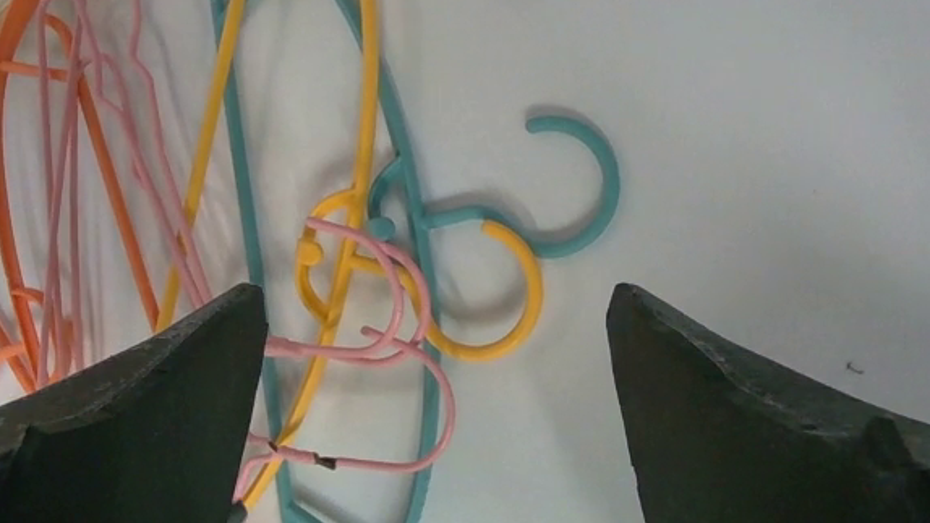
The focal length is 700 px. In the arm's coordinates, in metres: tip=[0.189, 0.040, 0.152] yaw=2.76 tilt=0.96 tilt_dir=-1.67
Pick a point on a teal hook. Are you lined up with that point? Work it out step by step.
Teal hook: at (611, 177)
Spot straight below the gripper: (570, 260)
Offset right in the image ≈ 0.018 m
Offset up in the image ≈ 0.034 m
Image right, in the arm's axes = (cos(yaw), sin(yaw)) = (cos(2.76), sin(2.76)) = (-0.928, 0.372)
Image up, in the arm's axes = (-sin(yaw), cos(yaw)) = (-0.372, -0.928)
Move = offset right * image right + offset up * image up = 0.018 * (-0.928, 0.372) + 0.034 * (-0.372, -0.928) = (-0.029, -0.025) m
New position = tip + move = (0.189, 0.040) + (-0.029, -0.025) = (0.160, 0.015) m
Distance to move = sqrt((-0.029)^2 + (-0.025)^2) = 0.038 m
Lined up (within 0.02 m)? 0.038 >= 0.02, so no
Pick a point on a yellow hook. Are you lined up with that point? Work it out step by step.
Yellow hook: at (537, 289)
Spot straight below the gripper: (570, 260)
Offset right in the image ≈ -0.012 m
Offset up in the image ≈ -0.012 m
Image right, in the arm's axes = (cos(yaw), sin(yaw)) = (cos(2.76), sin(2.76)) = (-0.928, 0.372)
Image up, in the arm's axes = (-sin(yaw), cos(yaw)) = (-0.372, -0.928)
Move = offset right * image right + offset up * image up = -0.012 * (-0.928, 0.372) + (-0.012) * (-0.372, -0.928) = (0.016, 0.007) m
New position = tip + move = (0.189, 0.040) + (0.016, 0.007) = (0.205, 0.047) m
Distance to move = sqrt(0.016^2 + 0.007^2) = 0.017 m
Lined up (within 0.02 m)? 0.017 < 0.02, so yes
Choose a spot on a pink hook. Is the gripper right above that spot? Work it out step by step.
Pink hook: at (451, 407)
Spot straight below the gripper: (570, 260)
Offset right in the image ≈ -0.050 m
Offset up in the image ≈ -0.064 m
Image right, in the arm's axes = (cos(yaw), sin(yaw)) = (cos(2.76), sin(2.76)) = (-0.928, 0.372)
Image up, in the arm's axes = (-sin(yaw), cos(yaw)) = (-0.372, -0.928)
Move = offset right * image right + offset up * image up = -0.050 * (-0.928, 0.372) + (-0.064) * (-0.372, -0.928) = (0.070, 0.041) m
New position = tip + move = (0.189, 0.040) + (0.070, 0.041) = (0.259, 0.081) m
Distance to move = sqrt(0.070^2 + 0.041^2) = 0.081 m
Lined up (within 0.02 m)? 0.081 >= 0.02, so no
